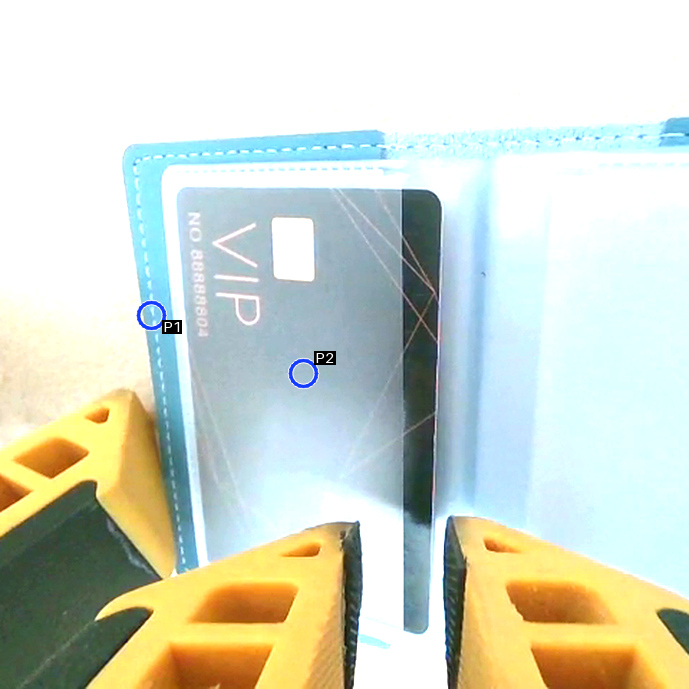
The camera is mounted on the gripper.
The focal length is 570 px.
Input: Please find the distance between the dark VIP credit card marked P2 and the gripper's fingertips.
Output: Approximately 3.6 centimeters
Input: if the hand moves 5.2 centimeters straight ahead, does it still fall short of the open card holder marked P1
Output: No
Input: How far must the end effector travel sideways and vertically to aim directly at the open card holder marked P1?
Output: 5.4 centimeters to the left / 2.3 centimeters up
